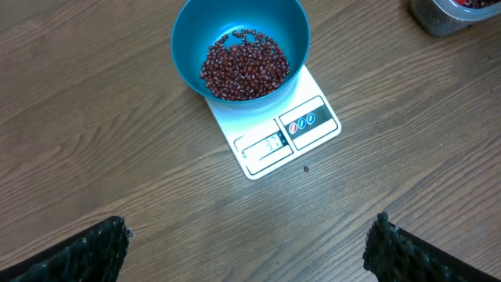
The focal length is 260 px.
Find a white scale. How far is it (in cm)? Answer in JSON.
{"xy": [275, 128], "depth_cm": 36.1}
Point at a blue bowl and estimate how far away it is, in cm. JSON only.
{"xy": [209, 18], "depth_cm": 35.2}
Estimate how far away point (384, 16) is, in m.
0.406
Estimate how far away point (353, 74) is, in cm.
39.0
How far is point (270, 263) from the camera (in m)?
0.345
